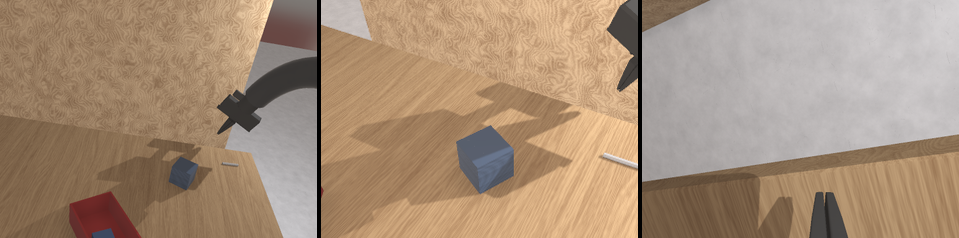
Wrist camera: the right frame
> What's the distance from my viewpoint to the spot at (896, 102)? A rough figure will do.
77 centimetres
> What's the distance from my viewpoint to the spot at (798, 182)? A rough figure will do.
19 centimetres
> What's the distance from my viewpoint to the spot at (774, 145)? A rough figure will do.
95 centimetres
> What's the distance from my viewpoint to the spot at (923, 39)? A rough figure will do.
71 centimetres
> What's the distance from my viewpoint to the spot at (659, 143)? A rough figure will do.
114 centimetres
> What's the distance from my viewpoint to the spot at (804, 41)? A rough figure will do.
82 centimetres
